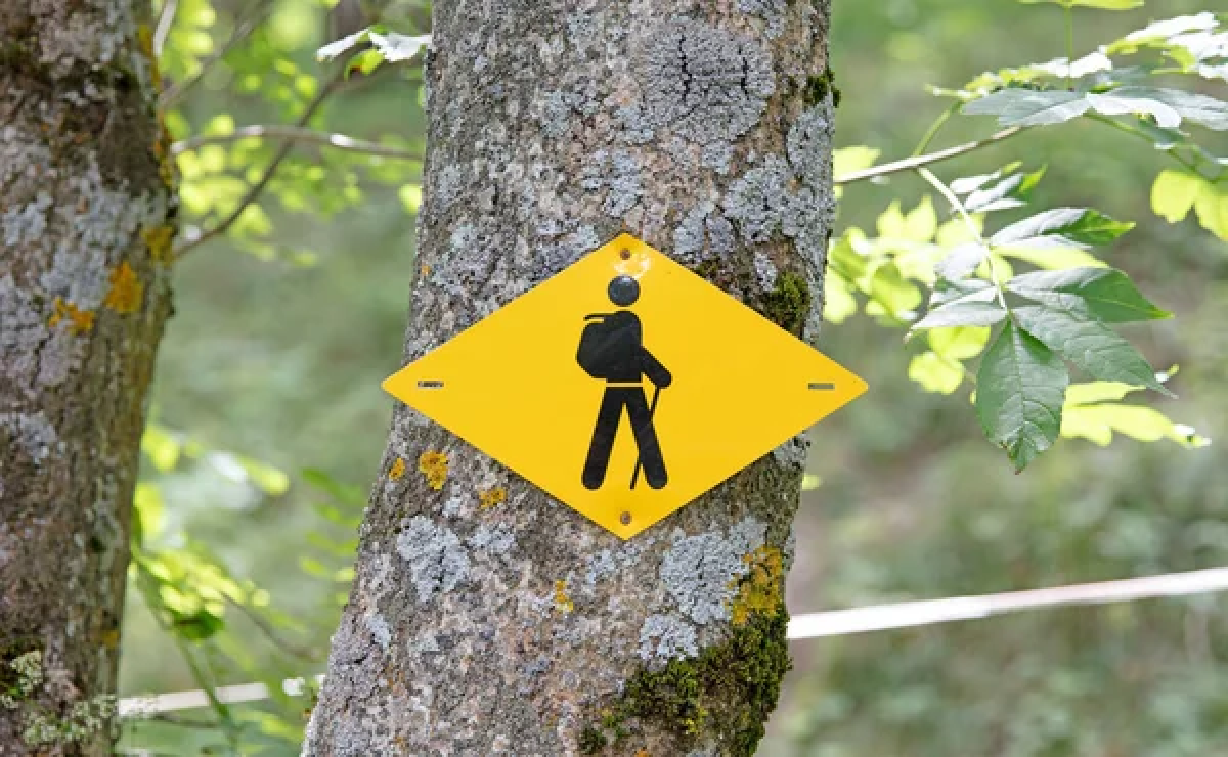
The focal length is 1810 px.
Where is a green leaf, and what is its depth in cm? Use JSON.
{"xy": [1089, 346], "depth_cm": 91.8}
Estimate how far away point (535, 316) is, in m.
0.873
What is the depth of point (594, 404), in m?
0.884
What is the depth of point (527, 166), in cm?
87.5
